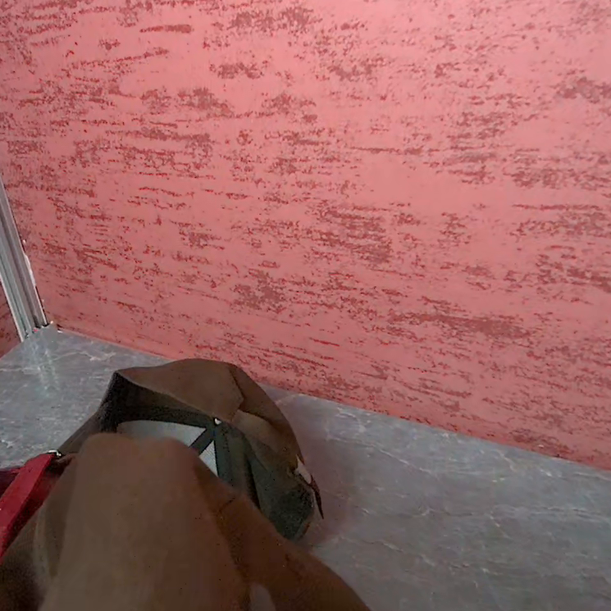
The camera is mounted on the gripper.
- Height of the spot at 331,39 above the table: 35.9 cm
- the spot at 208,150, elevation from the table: 26.6 cm
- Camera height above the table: 42.1 cm
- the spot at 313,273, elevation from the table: 14.7 cm
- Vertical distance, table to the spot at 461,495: 0.0 cm
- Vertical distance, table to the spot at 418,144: 27.9 cm
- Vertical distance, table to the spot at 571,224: 22.3 cm
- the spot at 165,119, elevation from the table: 29.6 cm
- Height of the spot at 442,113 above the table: 30.3 cm
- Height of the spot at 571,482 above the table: 0.0 cm
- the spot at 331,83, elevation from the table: 32.7 cm
